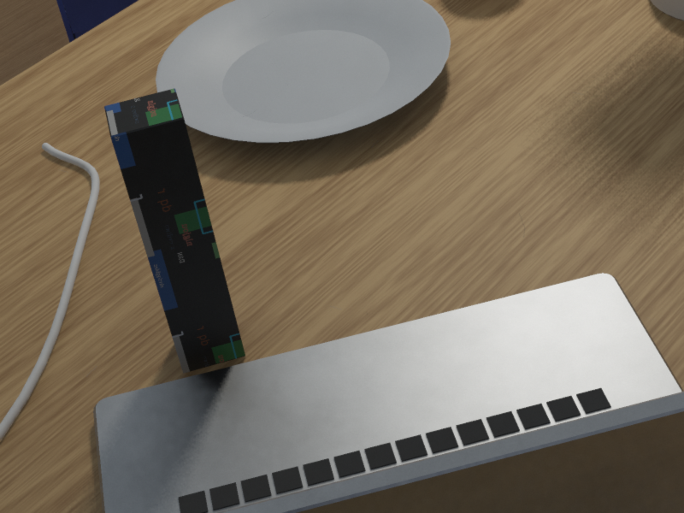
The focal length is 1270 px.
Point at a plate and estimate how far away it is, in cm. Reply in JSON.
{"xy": [303, 66], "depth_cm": 111.1}
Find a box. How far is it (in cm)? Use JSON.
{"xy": [175, 227], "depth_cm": 77.0}
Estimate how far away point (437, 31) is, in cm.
109.1
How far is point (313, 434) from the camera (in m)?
0.773
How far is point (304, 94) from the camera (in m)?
1.076
